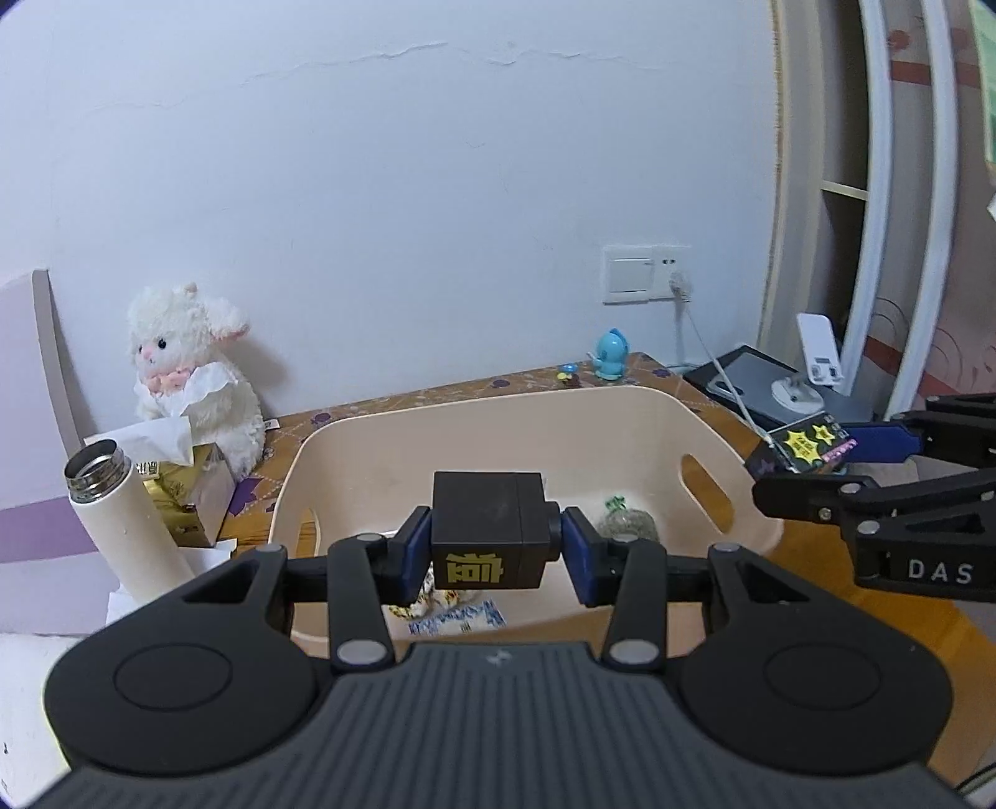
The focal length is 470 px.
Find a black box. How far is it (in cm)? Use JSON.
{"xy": [488, 529], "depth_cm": 14.3}
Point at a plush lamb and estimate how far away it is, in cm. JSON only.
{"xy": [187, 379], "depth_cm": 41.5}
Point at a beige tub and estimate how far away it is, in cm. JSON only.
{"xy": [323, 447], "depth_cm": 33.8}
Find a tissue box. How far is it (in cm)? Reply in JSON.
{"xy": [181, 491], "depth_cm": 35.7}
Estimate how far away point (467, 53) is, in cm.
45.3
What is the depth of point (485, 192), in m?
0.554
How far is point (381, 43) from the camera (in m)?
0.413
